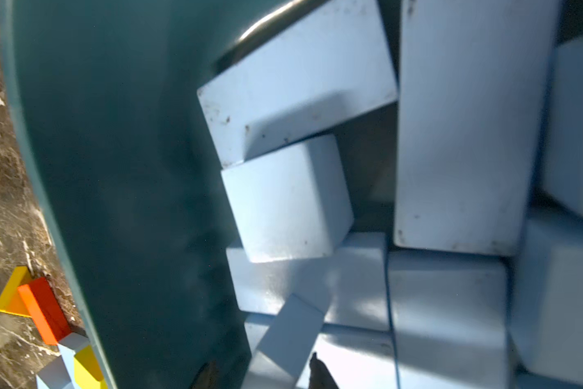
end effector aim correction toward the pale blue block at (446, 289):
Right: 5.3 centimeters, then up: 3.5 centimeters.
